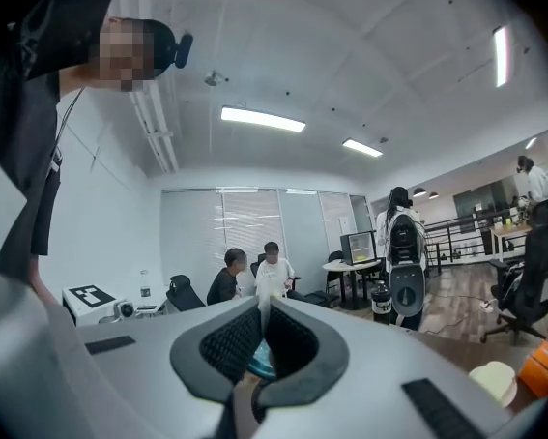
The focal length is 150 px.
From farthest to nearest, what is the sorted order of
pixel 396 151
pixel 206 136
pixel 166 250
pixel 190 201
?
pixel 396 151, pixel 206 136, pixel 190 201, pixel 166 250

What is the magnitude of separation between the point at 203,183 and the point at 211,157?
0.59 meters

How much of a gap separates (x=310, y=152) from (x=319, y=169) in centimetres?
52.0

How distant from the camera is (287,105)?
238.7 centimetres

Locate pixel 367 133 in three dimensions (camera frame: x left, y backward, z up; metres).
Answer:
(-2.500, -3.258, 2.287)

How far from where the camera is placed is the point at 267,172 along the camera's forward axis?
3.04 metres

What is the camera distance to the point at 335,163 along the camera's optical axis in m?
3.96

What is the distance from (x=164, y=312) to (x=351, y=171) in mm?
5589

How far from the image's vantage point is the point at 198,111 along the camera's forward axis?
2.05m

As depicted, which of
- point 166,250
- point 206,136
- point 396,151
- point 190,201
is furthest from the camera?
point 396,151

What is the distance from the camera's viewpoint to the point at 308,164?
3.54 metres

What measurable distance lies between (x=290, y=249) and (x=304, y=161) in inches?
86.34

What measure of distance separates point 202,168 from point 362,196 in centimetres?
448.1

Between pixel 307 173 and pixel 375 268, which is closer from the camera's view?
pixel 375 268

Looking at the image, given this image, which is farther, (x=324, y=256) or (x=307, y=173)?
(x=307, y=173)

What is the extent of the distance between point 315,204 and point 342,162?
6.313 feet

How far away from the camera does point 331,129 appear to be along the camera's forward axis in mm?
3004

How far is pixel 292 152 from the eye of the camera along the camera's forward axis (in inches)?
134.59

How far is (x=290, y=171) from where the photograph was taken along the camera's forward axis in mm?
3278

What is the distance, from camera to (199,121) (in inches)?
88.05

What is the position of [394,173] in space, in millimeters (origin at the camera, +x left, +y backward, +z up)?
(-3531, -3543, 1367)

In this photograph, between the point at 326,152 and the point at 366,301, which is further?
the point at 326,152

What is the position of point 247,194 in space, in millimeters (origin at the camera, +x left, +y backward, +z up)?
(500, -2773, 478)
